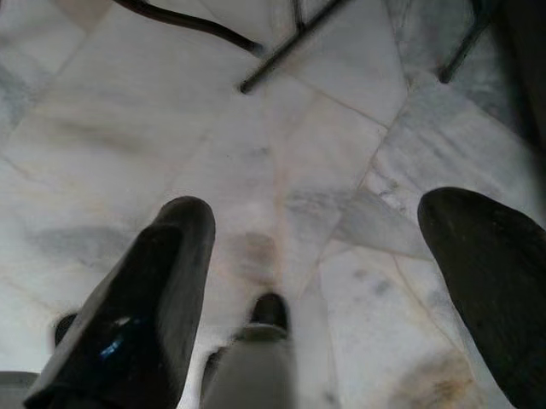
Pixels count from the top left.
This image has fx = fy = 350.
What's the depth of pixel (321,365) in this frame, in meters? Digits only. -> 0.628
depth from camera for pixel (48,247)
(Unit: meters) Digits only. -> 0.640
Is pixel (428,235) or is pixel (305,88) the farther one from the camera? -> pixel (305,88)
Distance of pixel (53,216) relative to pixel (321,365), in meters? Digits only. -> 0.574
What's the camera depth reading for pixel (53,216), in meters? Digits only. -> 0.648
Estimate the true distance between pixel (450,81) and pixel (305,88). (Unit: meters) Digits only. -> 0.305
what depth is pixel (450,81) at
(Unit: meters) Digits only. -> 0.715
